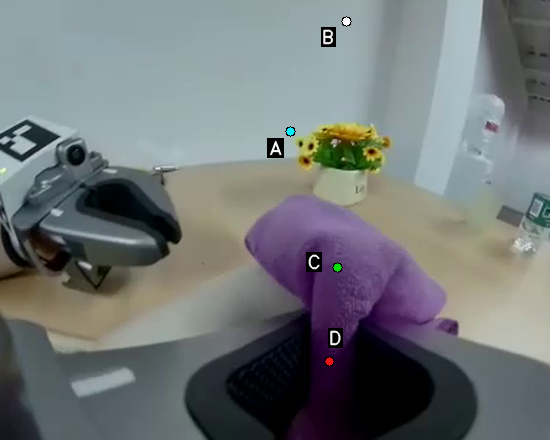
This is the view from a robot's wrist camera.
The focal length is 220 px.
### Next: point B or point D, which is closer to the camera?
point D

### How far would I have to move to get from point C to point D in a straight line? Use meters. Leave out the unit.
0.045

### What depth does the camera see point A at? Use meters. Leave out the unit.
0.798

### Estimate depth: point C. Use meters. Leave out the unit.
0.091

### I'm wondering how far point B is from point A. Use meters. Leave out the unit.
0.531

